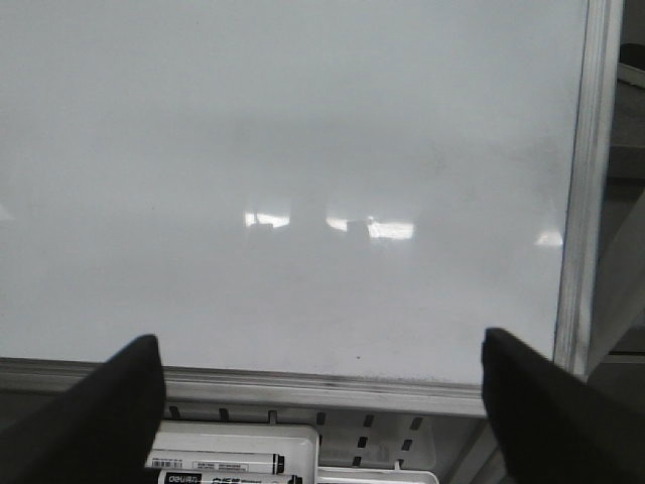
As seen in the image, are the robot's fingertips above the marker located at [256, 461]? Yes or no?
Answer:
yes
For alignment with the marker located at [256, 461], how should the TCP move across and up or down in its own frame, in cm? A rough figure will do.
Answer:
left by 5cm, then down by 25cm
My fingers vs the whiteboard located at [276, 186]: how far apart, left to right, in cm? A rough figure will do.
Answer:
left by 3cm
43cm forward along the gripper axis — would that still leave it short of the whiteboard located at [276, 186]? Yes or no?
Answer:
no
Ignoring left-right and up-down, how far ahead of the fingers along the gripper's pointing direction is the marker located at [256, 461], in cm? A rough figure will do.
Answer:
around 22cm
